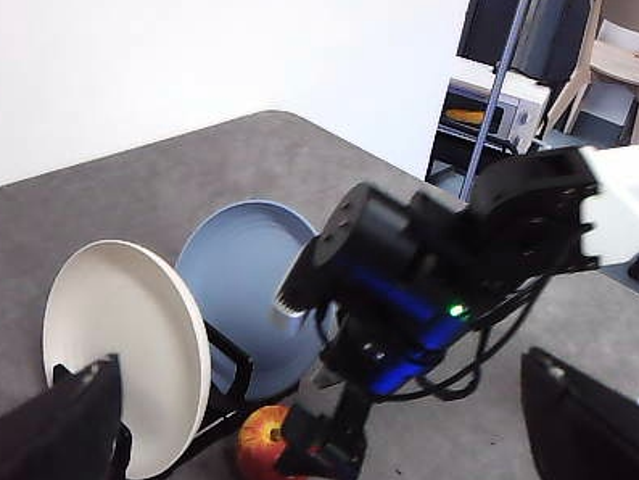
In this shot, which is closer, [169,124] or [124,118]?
[124,118]

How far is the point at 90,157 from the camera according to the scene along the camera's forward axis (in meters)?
1.07

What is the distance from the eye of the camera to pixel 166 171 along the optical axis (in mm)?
1077

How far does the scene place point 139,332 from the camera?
24.59 inches

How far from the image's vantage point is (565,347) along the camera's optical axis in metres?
0.89

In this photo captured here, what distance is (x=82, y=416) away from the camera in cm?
11.1

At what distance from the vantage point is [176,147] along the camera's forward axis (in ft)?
3.75

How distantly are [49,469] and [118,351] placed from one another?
21.97 inches

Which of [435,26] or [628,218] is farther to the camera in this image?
[435,26]

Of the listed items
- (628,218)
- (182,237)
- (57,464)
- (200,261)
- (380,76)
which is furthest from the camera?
(380,76)

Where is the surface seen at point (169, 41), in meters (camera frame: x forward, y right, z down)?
(1.073, -0.220, -0.293)

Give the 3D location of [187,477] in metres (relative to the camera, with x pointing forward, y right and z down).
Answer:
(0.652, -0.117, 0.210)

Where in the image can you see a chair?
[631,41]

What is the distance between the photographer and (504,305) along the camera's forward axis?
44.7 cm

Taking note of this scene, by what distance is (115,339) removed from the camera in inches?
25.24

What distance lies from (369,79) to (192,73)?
0.48 meters

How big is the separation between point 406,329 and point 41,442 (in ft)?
1.21

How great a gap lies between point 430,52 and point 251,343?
1109 millimetres
